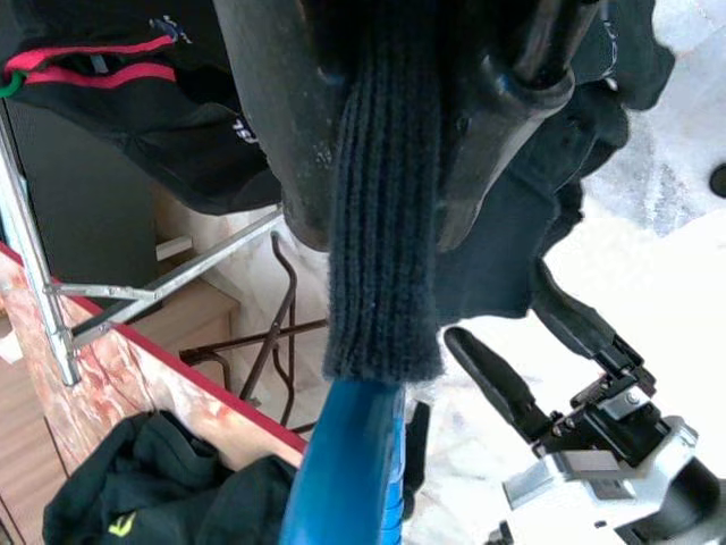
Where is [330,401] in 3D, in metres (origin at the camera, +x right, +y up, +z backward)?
(-0.004, -0.016, -0.060)

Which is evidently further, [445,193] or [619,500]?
[619,500]

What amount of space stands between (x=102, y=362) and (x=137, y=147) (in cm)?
39.4

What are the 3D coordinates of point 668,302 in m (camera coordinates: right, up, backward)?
(0.572, -0.044, -0.840)

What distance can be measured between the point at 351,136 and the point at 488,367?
24.4cm

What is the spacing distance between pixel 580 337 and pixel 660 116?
685mm

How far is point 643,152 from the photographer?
0.774 meters

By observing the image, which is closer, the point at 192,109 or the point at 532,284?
the point at 532,284

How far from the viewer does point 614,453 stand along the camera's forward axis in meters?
0.212

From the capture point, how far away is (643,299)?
0.860 meters

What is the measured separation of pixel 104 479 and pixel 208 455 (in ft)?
0.506

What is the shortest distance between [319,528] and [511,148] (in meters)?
0.056

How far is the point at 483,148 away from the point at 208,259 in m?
0.691

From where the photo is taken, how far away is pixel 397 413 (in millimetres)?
62

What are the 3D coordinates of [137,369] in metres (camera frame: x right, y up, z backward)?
(-0.331, -0.132, -0.658)

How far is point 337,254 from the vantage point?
60 mm

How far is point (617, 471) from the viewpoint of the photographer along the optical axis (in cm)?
19.4

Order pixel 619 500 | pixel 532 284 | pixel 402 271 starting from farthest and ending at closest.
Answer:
pixel 532 284 > pixel 619 500 > pixel 402 271

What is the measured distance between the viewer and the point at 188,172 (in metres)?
0.522

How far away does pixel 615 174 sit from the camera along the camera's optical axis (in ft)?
2.655

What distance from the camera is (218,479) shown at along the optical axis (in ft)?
1.951

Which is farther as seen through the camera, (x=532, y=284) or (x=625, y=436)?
(x=532, y=284)

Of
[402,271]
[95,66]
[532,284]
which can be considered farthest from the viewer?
[95,66]
